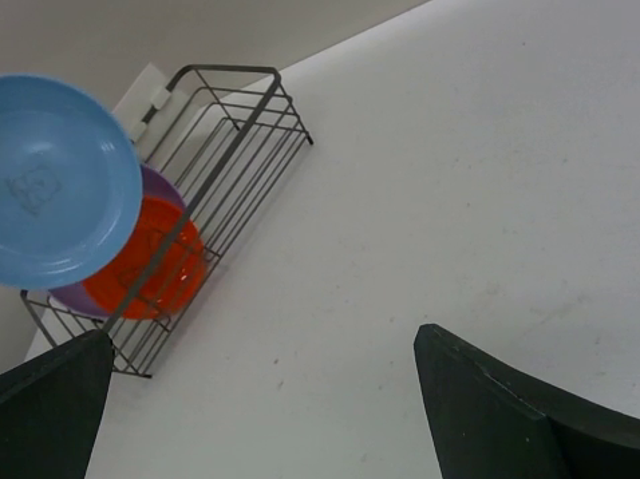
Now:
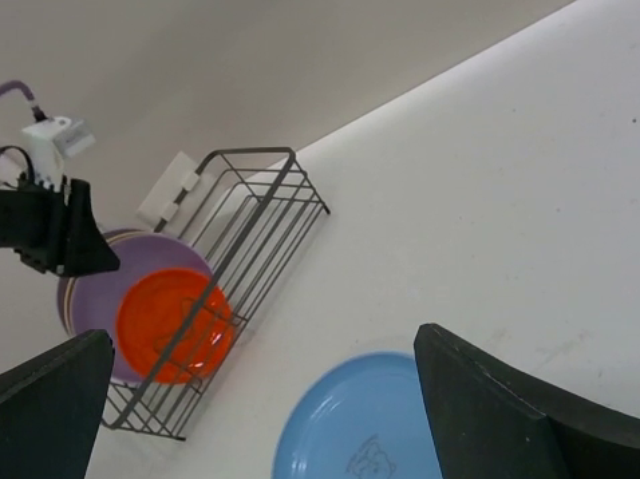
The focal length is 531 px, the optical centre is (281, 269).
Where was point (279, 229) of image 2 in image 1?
[256, 158]
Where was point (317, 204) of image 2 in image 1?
[301, 133]
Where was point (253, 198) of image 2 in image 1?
[229, 121]
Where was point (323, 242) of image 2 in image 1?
[305, 176]
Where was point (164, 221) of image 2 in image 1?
[131, 142]
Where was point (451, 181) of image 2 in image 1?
[449, 118]
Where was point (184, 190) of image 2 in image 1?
[153, 108]
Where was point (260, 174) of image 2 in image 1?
[237, 95]
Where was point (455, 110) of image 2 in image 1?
[458, 38]
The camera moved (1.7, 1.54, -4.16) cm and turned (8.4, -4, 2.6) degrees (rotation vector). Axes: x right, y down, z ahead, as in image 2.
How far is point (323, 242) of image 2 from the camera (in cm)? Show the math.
In image 1: (305, 176)
Lens distortion: small
With the camera's turn undone = (305, 176) rotated by (-8.4, 4, -2.6) degrees = (339, 253)
Shift in x = 339 − 323 = 16 px
Pixels from centre = 339 − 281 = 58 px
Depth = (focal length × move right − pixels from centre × move ahead) / shift = (531 × 1.7 − 58 × (-4.16)) / 16 = (902.7 − (-241.28)) / 16 = 1143.98 / 16 = 71.5 cm
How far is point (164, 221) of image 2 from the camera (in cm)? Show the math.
In image 1: (131, 142)
Lens distortion: small
With the camera's turn undone = (131, 142) rotated by (-8.4, 4, -2.6) degrees = (170, 229)
Shift in y = 229 − 221 = 8 px, too small to triangulate
Depth by eye ≈ 82.5 cm
